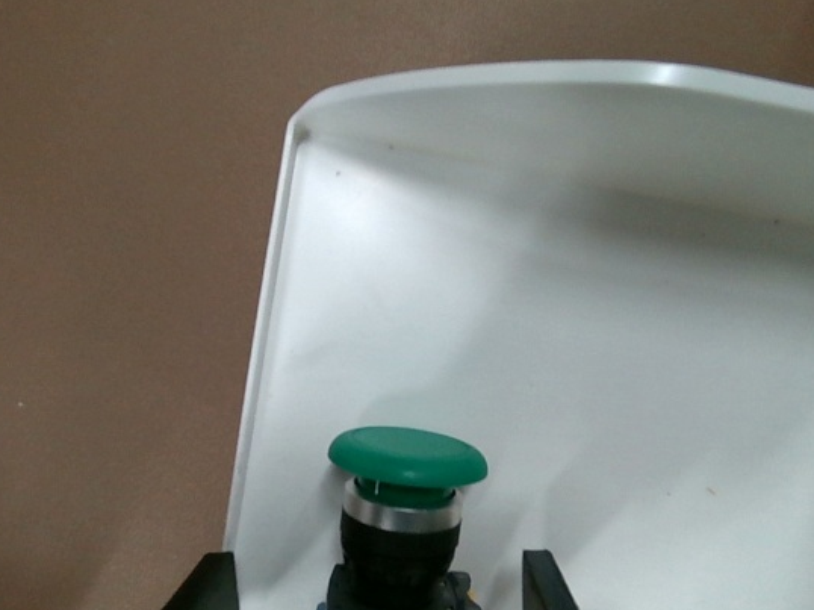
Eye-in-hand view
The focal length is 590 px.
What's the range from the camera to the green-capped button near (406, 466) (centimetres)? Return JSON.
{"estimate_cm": 12.8}

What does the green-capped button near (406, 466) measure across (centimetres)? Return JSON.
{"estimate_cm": 3.6}

